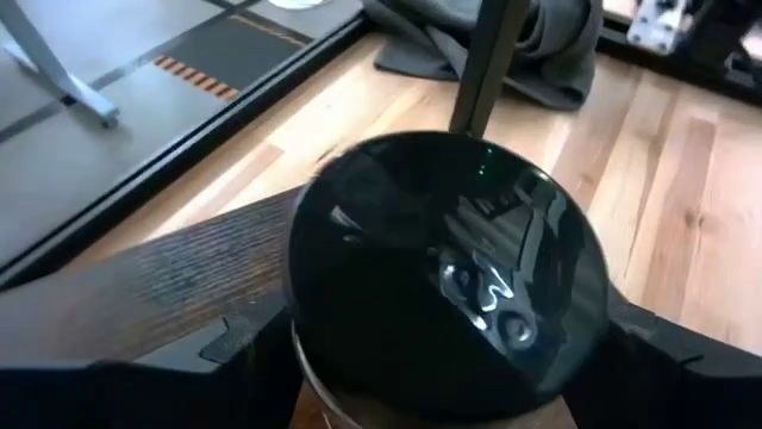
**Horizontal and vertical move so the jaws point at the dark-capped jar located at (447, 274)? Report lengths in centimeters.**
0.3 right and 1.9 up

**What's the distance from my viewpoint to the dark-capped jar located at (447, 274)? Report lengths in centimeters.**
7.6

